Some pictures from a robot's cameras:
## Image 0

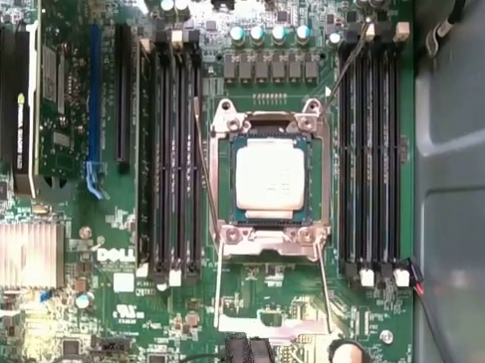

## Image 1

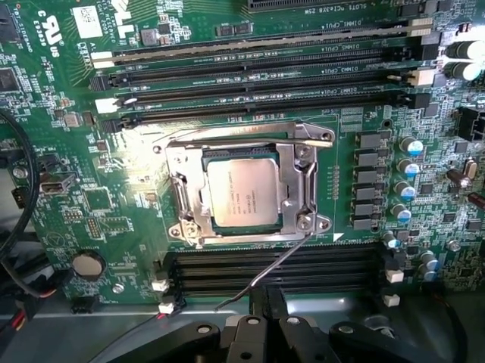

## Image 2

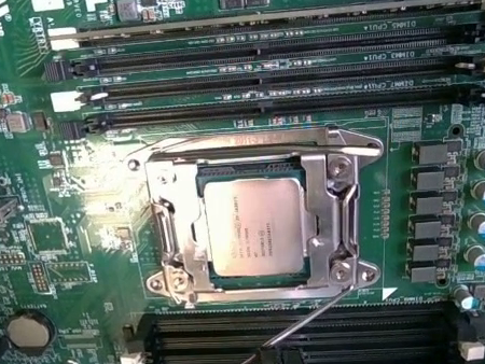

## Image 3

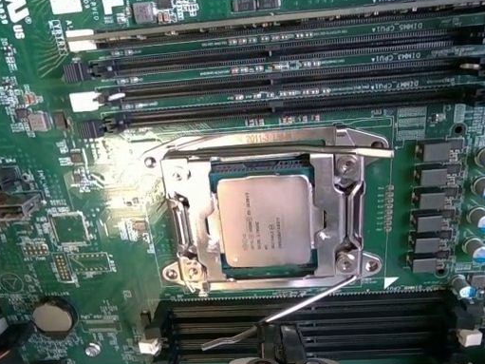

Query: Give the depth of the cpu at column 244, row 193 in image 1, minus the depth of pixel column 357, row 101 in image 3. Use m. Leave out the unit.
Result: 0.027
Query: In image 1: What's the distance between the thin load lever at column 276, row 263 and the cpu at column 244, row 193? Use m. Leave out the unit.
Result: 0.055
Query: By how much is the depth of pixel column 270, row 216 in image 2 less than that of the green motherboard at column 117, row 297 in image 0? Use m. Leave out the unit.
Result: 0.080
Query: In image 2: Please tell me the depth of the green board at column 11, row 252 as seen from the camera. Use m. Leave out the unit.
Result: 0.193
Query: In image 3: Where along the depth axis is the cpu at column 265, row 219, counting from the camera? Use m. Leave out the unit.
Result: 0.159
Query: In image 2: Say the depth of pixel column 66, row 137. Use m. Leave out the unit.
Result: 0.154
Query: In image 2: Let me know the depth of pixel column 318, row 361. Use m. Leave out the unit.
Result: 0.197
